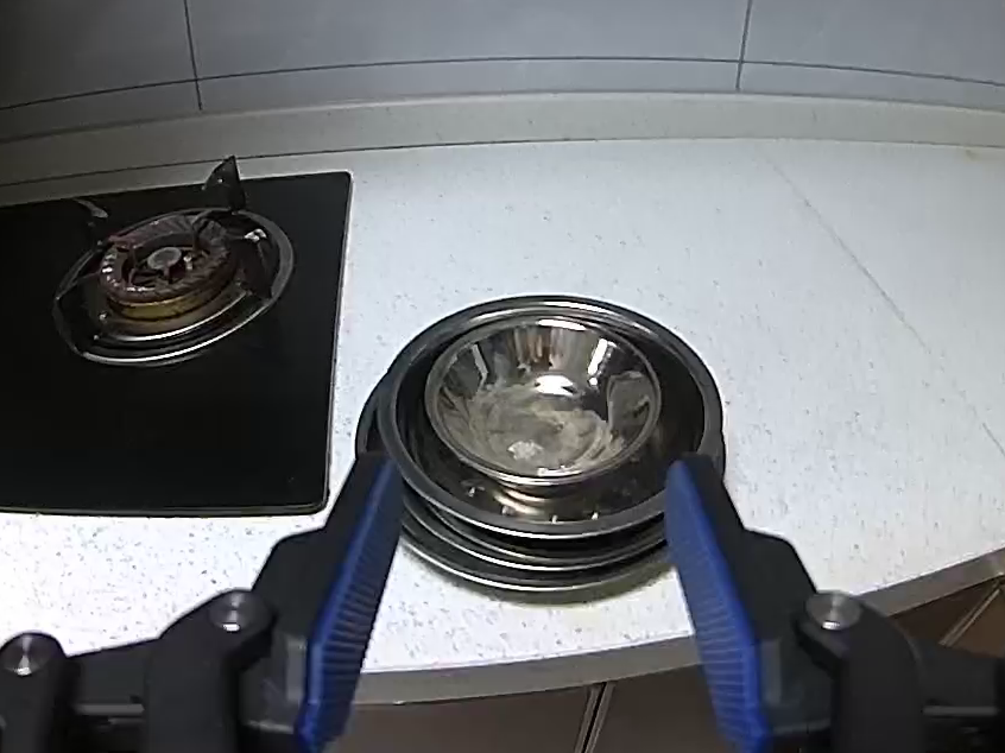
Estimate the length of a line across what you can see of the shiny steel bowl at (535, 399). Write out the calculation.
True size ≈ 12.8 cm
Edges: (425, 402), (661, 402)
Apparent size = 661 - 425 = 236 px
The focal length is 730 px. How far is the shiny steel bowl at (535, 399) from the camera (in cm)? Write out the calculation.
Depth = focal length * true size / apparent size = 730 * 12.8 / 236 = 39.6 cm
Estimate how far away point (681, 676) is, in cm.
37.3
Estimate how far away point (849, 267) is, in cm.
58.9
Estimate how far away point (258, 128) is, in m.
0.69
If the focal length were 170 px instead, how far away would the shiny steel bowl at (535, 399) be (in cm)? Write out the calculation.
Depth = focal length * true size / apparent size = 170 * 12.8 / 236 = 9.2 cm
